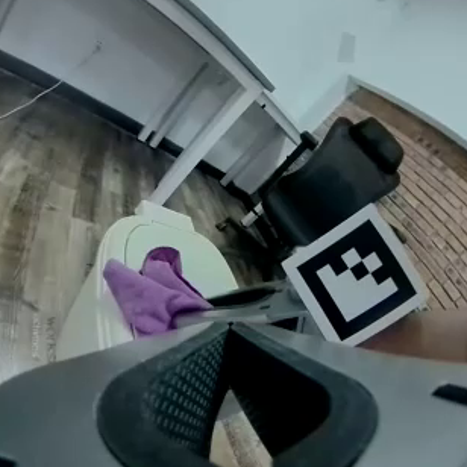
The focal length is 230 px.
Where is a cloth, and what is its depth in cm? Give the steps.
Location: (156, 293)
Edges: (120, 306), (181, 272)
Size in the image = √((181 - 120)² + (306 - 272)²) = 70 px
Real size ≈ 7.0 cm
Distance from the camera = focal length · real size / size in the image = 230 · 7.0 / 70 = 23.0 cm
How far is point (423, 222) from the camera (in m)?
1.087
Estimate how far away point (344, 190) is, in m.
1.188
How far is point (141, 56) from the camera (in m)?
1.154
